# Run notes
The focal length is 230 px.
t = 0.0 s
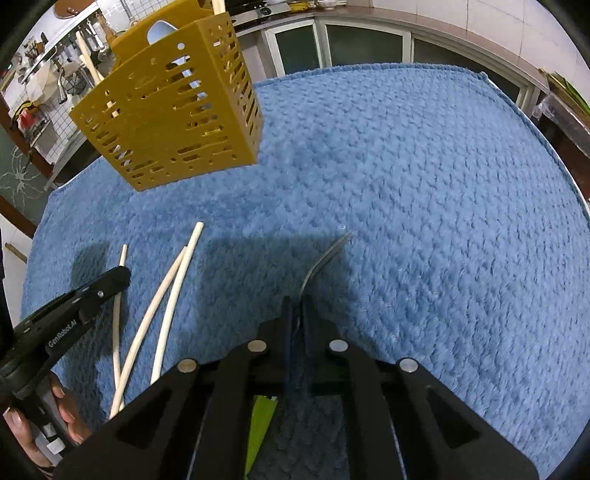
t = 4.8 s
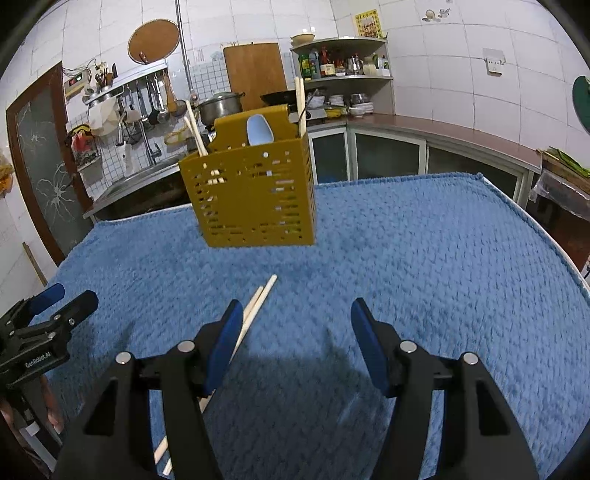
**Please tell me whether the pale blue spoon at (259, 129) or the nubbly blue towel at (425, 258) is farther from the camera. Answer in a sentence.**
The pale blue spoon is further away.

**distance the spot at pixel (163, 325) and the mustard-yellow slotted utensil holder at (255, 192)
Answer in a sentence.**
That's roughly 7.1 inches.

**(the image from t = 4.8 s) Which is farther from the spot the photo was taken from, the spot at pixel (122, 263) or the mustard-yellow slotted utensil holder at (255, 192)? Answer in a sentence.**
I think the spot at pixel (122, 263).

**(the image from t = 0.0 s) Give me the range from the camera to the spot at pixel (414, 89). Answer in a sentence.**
The camera is 8.2 inches from the spot at pixel (414, 89).

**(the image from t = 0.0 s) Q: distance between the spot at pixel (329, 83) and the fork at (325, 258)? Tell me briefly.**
9.4 inches or so.

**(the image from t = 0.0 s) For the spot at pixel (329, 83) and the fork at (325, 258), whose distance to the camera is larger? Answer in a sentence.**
The spot at pixel (329, 83) is the farther one.

